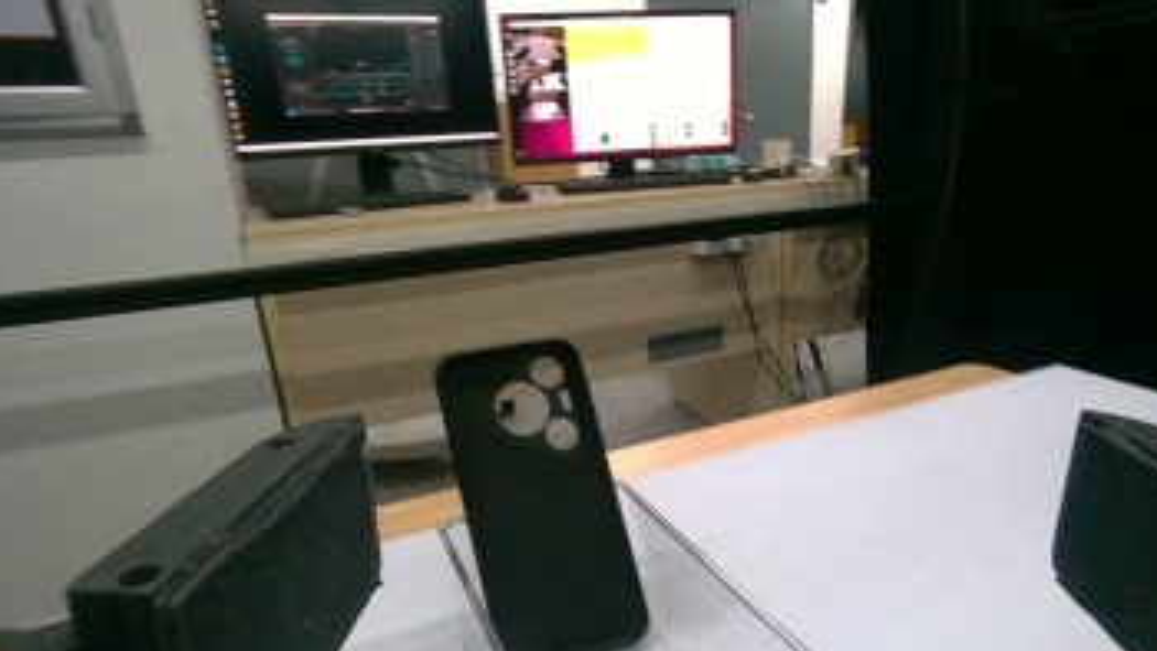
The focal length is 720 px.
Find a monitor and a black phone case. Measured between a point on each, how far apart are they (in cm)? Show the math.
Monitor: pixel (616, 74), depth ≈ 181.6 cm
Black phone case: pixel (560, 573), depth ≈ 36.1 cm
Gap across the image ≈ 90.6 cm
Depth gap = 181.6 - 36.1 = 145.5 cm
Distance = sqrt(gap across the image^2 + depth gap^2) = sqrt(90.6^2 + 145.5^2) = 171.4 cm
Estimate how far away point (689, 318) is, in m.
1.740
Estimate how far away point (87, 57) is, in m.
1.096
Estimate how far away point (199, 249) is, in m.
1.237
